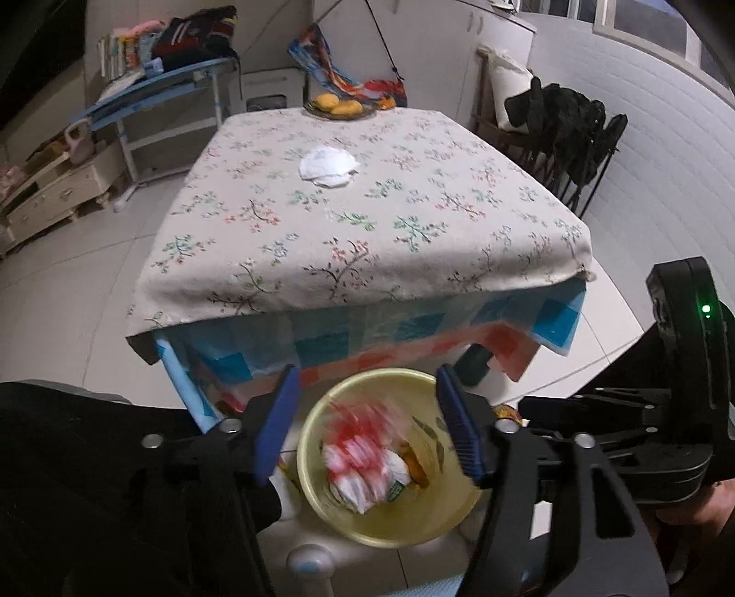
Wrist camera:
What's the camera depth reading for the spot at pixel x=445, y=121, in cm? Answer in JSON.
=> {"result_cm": 50.3}
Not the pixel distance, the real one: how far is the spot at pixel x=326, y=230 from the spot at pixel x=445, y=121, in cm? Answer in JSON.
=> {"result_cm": 47.7}
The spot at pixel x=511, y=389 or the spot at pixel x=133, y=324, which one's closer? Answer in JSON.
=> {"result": "spot at pixel x=133, y=324"}
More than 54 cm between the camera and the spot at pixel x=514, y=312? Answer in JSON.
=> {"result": false}
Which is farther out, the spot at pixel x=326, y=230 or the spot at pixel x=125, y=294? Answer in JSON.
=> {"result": "spot at pixel x=125, y=294"}
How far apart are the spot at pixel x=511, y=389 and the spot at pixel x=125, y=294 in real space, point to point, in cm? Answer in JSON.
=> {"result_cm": 114.3}
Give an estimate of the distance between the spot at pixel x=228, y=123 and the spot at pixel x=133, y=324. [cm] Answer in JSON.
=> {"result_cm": 44.1}
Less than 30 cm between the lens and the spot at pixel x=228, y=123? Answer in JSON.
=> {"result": false}
